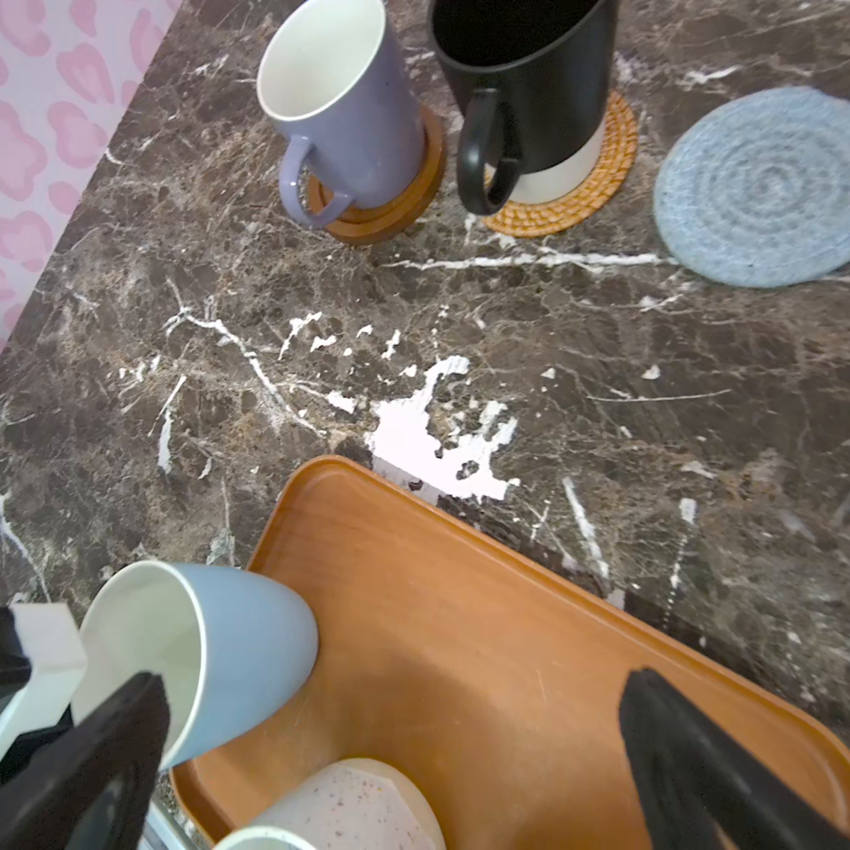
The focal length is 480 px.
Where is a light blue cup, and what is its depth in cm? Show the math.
Location: (244, 647)
Edge pixels: (94, 599), (274, 712)
Size in the image = sqrt((274 - 94)^2 + (712 - 599)^2) = 213 px
True size: about 10.2 cm
Distance from the camera = focal length * true size / size in the image = 480 * 10.2 / 213 = 23.0 cm
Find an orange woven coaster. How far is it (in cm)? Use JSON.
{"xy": [589, 199], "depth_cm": 28.8}
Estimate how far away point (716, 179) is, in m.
0.26
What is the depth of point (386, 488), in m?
0.29
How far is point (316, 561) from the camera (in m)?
0.30
